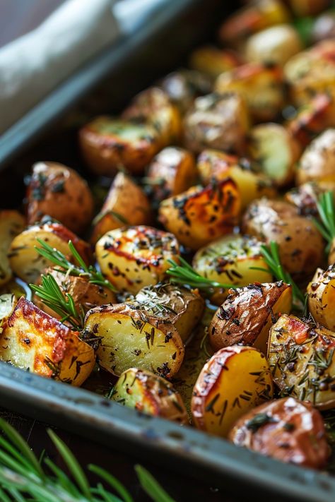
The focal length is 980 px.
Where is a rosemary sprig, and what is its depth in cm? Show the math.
Pixel: (72, 267)
Opposite edges: (35, 246), (115, 289)
Apparent size = √((115 − 35)² + (289 − 246)²) = 91 px
Actual size ≈ 4.0 cm
Depth = focal length × actual size ÷ apparent size = 980 × 4.0 ÷ 91 = 43.1 cm
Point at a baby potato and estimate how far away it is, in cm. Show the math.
Pixel: (135, 339)
Opposite edges: (85, 319), (182, 359)
Apparent size = √((182 − 85)² + (359 − 319)²) = 105 px
Actual size ≈ 4.3 cm
Depth = focal length × actual size ÷ apparent size = 980 × 4.3 ÷ 105 = 40.1 cm
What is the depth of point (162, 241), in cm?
44.4
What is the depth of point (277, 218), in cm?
45.2
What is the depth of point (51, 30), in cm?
55.4
